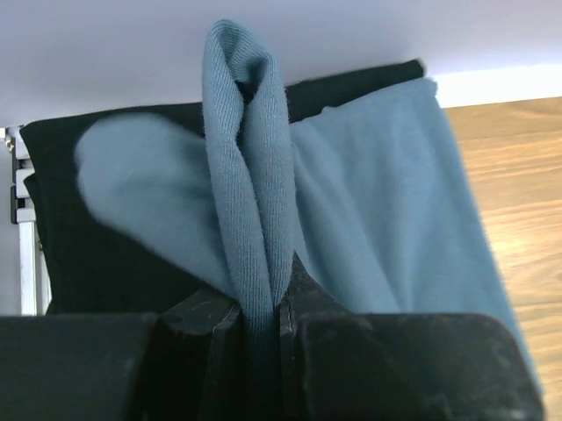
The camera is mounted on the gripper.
How far back from the lens is the point at <224, 304>?
roughly 8.3 centimeters
Please report the distance between the lens and the soft slate blue-grey short-sleeved t-shirt located at <378, 202>.
roughly 22.0 centimeters
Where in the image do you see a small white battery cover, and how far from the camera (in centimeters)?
I can't find the small white battery cover in this picture.
